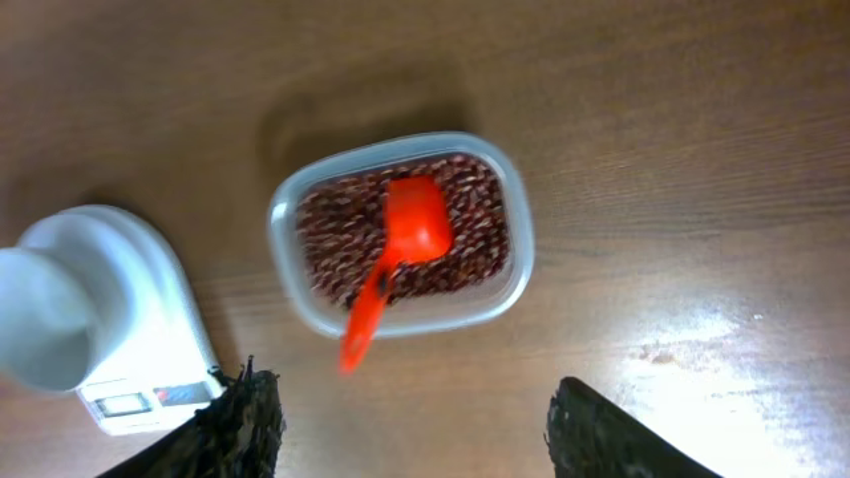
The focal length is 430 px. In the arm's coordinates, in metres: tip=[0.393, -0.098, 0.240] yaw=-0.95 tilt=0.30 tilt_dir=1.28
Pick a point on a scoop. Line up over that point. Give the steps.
Scoop: pixel (417, 225)
Where the gripper would land: (478, 233)
Offset right in the image ≈ -0.038 m
Offset up in the image ≈ 0.007 m
Image right, in the arm's axes = (cos(yaw), sin(yaw)) = (cos(-0.95), sin(-0.95)) = (0.582, -0.813)
Image up, in the arm's axes = (-sin(yaw), cos(yaw)) = (0.813, 0.582)
Move = offset right · image right + offset up · image up = -0.038 · (0.582, -0.813) + 0.007 · (0.813, 0.582) = (-0.016, 0.035) m
New position = tip + move = (0.393, -0.098) + (-0.016, 0.035) = (0.377, -0.063) m
Length of the move = √((-0.016)² + 0.035²) = 0.038 m
Lined up already (within 0.02 m)? 0.038 ≥ 0.02, so no
